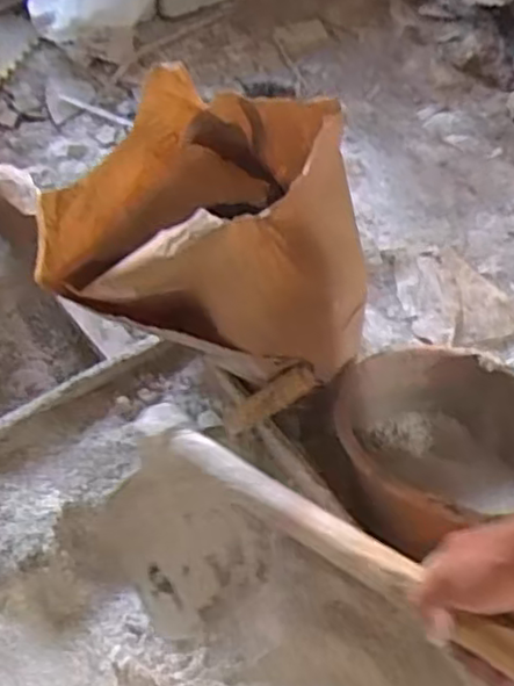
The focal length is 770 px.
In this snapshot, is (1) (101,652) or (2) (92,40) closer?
(1) (101,652)

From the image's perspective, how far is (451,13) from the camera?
1708 mm

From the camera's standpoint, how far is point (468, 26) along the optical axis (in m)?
1.687

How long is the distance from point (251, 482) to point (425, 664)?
36.6 centimetres

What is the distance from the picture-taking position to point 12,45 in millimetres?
1507

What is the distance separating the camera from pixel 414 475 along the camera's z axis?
39.91 inches

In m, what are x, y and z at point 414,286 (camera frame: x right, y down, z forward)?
(0.262, -0.094, 1.293)

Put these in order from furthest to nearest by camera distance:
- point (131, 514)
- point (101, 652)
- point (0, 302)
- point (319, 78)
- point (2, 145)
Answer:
point (319, 78) > point (2, 145) > point (0, 302) > point (101, 652) > point (131, 514)

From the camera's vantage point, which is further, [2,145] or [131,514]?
[2,145]

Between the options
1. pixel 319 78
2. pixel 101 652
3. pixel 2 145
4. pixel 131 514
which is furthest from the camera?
pixel 319 78

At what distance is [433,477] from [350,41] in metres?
1.062

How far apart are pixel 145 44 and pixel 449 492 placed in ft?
3.626

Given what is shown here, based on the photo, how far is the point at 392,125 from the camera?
4.963 ft

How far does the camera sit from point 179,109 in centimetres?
88.4

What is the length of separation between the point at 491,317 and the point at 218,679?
2.349 feet

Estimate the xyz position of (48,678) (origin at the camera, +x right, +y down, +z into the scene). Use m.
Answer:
(-0.238, 0.381, 0.851)

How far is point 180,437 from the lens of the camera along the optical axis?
28.65 inches

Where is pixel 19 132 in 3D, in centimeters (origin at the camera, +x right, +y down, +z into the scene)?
(-45.6, -40.1, 146.0)

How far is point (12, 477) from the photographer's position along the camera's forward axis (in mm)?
972

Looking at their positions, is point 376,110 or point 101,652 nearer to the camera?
point 101,652

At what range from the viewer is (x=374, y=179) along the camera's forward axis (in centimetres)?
142.1

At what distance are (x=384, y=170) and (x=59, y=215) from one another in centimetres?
75.2

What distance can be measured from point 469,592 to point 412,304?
82.7cm
